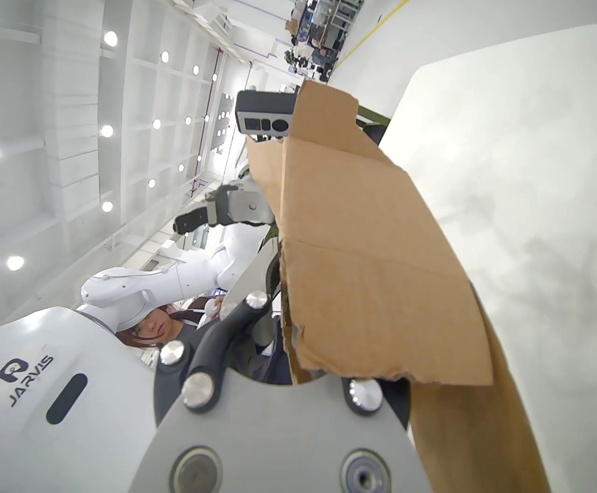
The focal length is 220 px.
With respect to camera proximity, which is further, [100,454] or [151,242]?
[151,242]

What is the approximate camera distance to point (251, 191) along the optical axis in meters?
0.252

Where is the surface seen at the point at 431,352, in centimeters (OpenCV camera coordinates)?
(4.3, 3.7, 6.5)

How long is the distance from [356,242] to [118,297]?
0.571 meters

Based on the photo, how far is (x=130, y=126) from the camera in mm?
4561

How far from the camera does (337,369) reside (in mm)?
58

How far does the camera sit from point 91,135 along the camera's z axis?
4.067 meters

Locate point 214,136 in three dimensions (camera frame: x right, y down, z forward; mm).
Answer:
(-2426, -2992, 6935)

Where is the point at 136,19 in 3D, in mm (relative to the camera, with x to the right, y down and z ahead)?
(-2789, -3824, 3666)

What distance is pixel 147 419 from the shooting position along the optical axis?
0.319m

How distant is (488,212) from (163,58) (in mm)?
6531

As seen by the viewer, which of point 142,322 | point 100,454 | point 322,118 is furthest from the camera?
point 142,322

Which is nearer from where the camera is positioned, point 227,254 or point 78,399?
point 78,399

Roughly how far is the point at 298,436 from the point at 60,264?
234.88 inches

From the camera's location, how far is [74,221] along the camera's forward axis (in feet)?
13.510

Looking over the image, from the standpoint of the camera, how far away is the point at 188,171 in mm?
6969

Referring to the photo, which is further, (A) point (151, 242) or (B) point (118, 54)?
(A) point (151, 242)

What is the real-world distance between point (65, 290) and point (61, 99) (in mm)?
3436

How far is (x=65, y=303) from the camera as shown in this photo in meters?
4.041

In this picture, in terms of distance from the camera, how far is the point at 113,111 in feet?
13.925

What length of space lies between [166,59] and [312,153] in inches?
259.73

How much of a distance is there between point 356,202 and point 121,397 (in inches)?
17.85

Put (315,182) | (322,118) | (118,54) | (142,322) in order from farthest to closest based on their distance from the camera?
(118,54) → (142,322) → (322,118) → (315,182)
